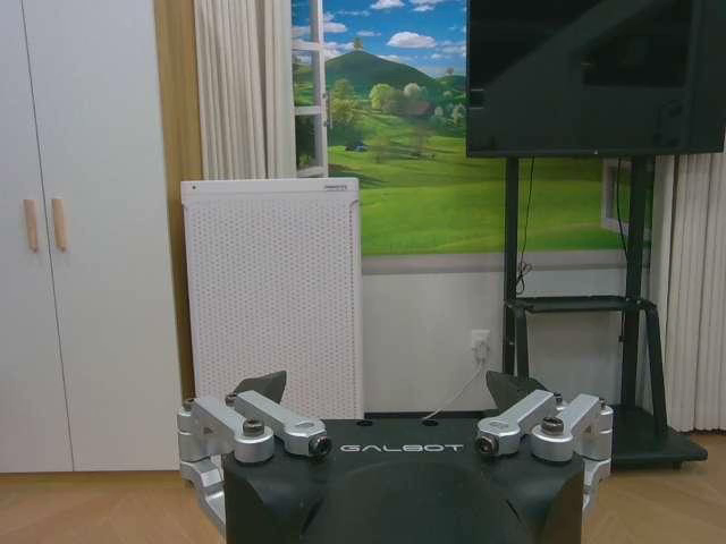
The surface at 648,196 is how far from the surface at 629,98? Round it. Spell it out.
forty-seven centimetres
Depth of the surface at 648,196 minus depth of the surface at 292,359? Round it. Spell it out.
forty-one centimetres
Of the surface at 629,98 and the surface at 563,278, which sits deeper in the scene?
the surface at 563,278
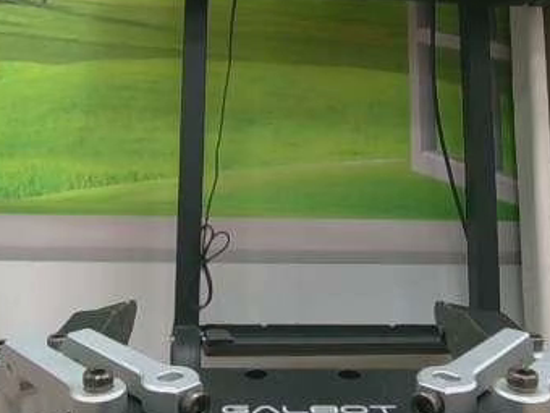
The surface at 16,217 is how far from the surface at 353,96? Round it. Spell it out.
sixty-six centimetres
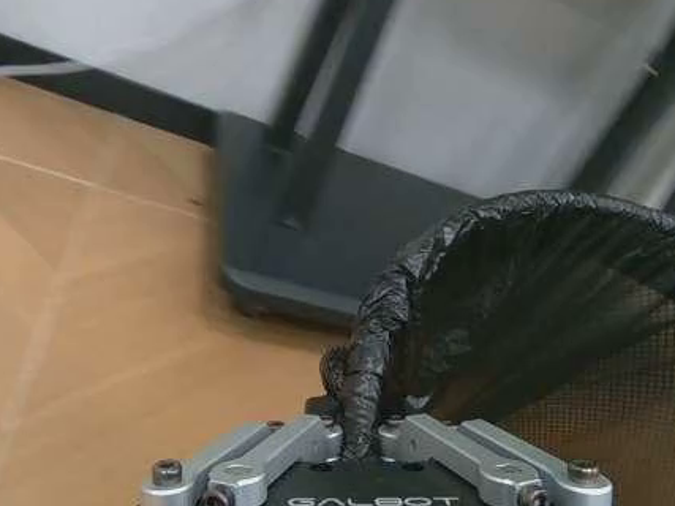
The surface at 106,375 is how far from the surface at 538,354? Round it. Spell it out.
forty-two centimetres
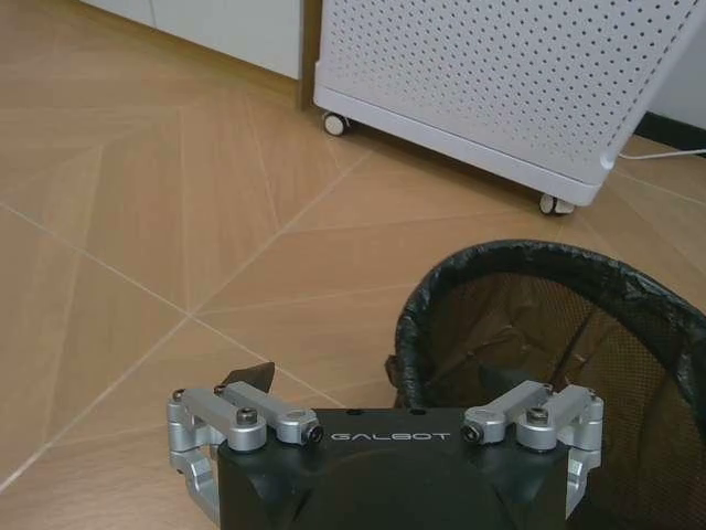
The surface at 423,255 is how far from the surface at 17,282? Round it. Spell it out.
fifty-seven centimetres
